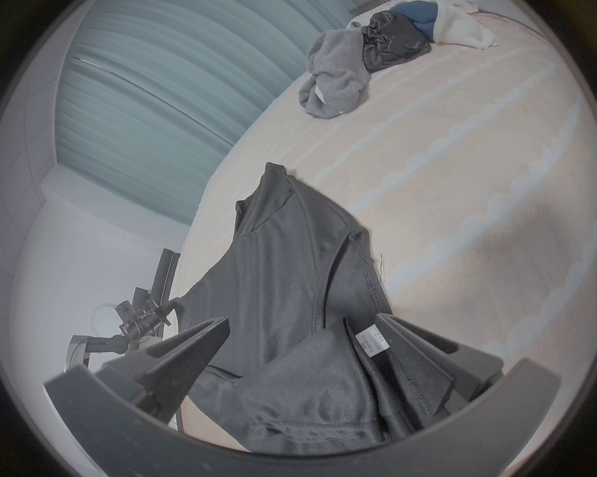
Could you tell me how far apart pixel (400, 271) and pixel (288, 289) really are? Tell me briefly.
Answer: It comes to 10.7 centimetres.
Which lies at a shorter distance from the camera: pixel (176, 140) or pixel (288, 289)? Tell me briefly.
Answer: Pixel (288, 289) is in front.
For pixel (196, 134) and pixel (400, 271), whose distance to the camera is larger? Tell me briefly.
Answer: Pixel (196, 134).
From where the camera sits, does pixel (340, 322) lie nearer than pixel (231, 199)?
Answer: yes
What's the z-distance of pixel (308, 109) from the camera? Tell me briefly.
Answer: I'd estimate 27.0 centimetres.
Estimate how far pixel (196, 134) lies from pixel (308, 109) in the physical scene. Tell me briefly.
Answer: That's roughly 149.2 centimetres.
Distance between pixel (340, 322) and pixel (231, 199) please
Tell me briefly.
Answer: Around 46.0 centimetres, point to point.
